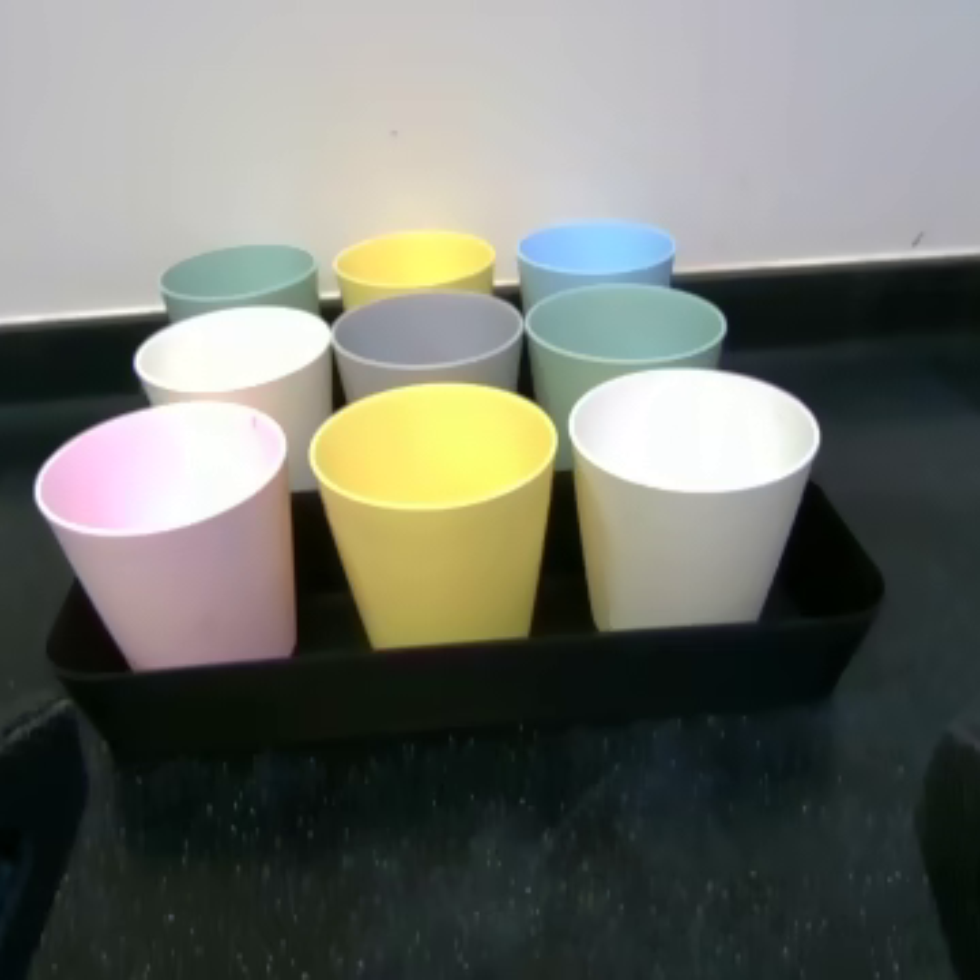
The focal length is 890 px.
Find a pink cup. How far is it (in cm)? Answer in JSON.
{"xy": [170, 532], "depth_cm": 23.7}
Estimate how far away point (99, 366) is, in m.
0.48
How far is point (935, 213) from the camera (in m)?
0.48
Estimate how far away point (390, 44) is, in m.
0.42
